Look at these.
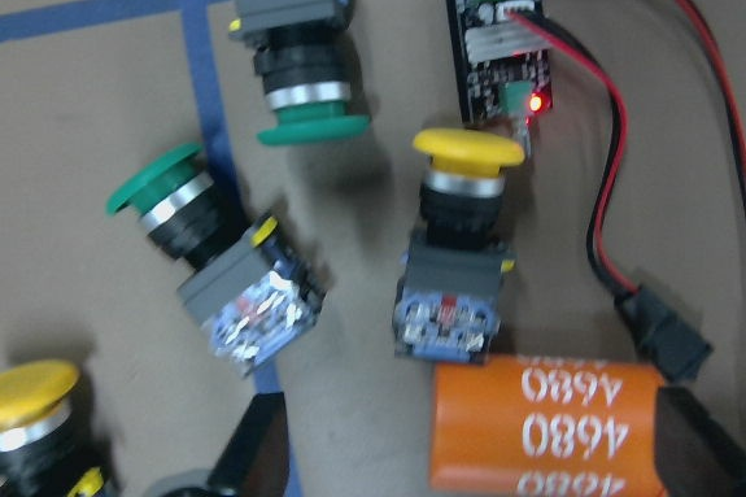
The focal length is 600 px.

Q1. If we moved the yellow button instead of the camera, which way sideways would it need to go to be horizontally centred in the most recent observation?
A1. Right

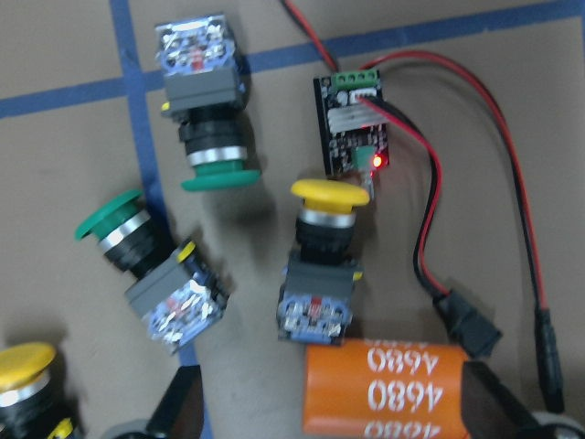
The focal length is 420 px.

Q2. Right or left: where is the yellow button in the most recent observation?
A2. Left

